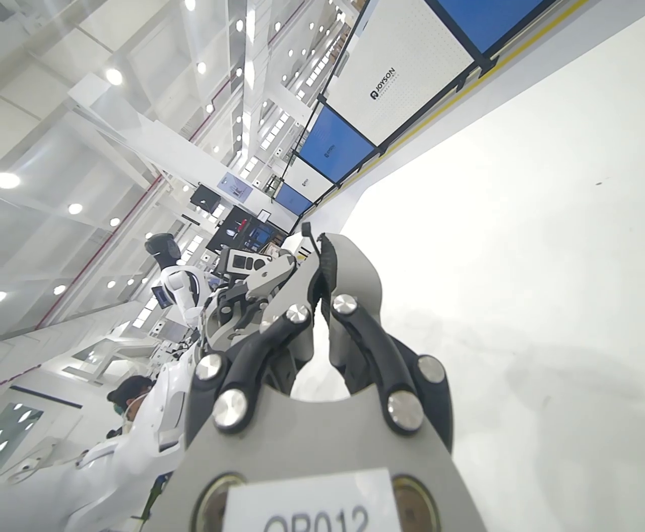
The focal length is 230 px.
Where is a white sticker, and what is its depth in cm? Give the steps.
Pixel: (357, 501)
Edges: (227, 500), (394, 500)
Apparent size = 394 - 227 = 167 px
Actual size ≈ 3.4 cm
Distance from the camera = focal length × actual size / apparent size = 230 × 3.4 / 167 = 4.7 cm
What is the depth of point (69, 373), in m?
4.625
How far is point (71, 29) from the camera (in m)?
2.712
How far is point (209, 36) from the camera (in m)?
4.148
